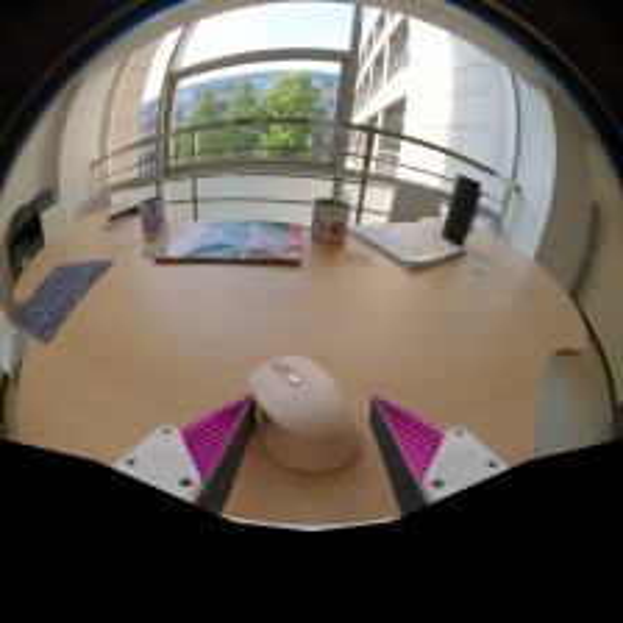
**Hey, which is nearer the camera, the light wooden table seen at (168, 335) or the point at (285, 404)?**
The point at (285, 404).

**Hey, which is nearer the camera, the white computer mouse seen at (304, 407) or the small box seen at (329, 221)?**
The white computer mouse.

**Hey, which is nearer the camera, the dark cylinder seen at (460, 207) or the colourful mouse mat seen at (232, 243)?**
The colourful mouse mat.

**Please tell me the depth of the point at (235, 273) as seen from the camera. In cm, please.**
36.2 cm.

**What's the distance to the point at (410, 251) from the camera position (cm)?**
47.4 cm.

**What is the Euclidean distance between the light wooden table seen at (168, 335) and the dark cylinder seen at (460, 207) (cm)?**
74.0 cm.

